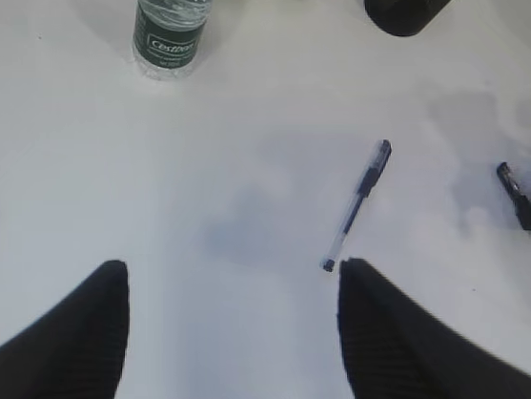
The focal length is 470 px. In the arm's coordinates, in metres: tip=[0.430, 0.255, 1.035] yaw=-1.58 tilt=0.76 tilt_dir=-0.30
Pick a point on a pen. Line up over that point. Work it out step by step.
Pen: at (379, 161)
Going straight down, the gripper lands at: (139, 327)
Offset right in the image ≈ 0.220 m
Offset up in the image ≈ 0.156 m
Image right, in the arm's axes = (cos(yaw), sin(yaw)) = (cos(-1.58), sin(-1.58)) = (-0.009, -1.000)
Image up, in the arm's axes = (-sin(yaw), cos(yaw)) = (1.000, -0.009)
Move = offset right · image right + offset up · image up = 0.220 · (-0.009, -1.000) + 0.156 · (1.000, -0.009) = (0.154, -0.221) m
Target = tip + move = (0.430, 0.255) + (0.154, -0.221) = (0.584, 0.034) m
Distance to move = √(0.154² + (-0.221)²) = 0.269 m
Lined up before moving (within 0.02 m)? 0.269 ≥ 0.02, so no
